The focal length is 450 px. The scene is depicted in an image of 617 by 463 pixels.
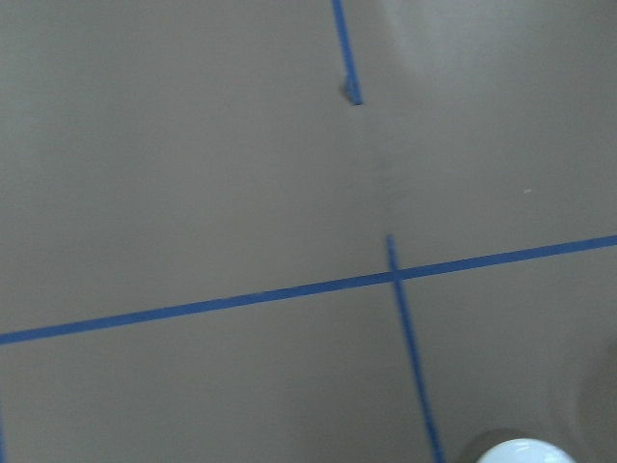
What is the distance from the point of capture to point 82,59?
1.514 ft

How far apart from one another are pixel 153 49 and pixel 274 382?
1.169ft

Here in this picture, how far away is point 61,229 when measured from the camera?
0.44m

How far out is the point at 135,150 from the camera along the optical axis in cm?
45.0

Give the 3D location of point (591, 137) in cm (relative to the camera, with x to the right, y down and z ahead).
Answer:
(28.5, -9.7, 45.0)

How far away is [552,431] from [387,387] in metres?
0.16

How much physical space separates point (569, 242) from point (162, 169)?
40.7 cm

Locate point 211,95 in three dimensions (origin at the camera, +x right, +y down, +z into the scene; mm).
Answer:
(-99, -142, 457)

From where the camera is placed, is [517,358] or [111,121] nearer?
[517,358]

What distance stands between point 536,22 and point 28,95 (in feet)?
1.74

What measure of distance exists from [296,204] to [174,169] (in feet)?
0.42

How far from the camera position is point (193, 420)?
0.42 m

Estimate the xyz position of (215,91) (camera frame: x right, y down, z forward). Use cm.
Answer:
(-9.5, -14.6, 45.8)

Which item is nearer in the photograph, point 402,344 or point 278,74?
point 402,344

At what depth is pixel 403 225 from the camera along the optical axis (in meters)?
0.44

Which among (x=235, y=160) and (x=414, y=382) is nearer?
(x=414, y=382)

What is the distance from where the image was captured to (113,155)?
1.475 ft

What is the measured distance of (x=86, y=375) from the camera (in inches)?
16.71

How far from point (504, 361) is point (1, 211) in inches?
20.11

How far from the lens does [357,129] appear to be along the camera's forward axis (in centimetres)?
45.2

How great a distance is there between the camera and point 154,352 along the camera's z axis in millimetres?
427
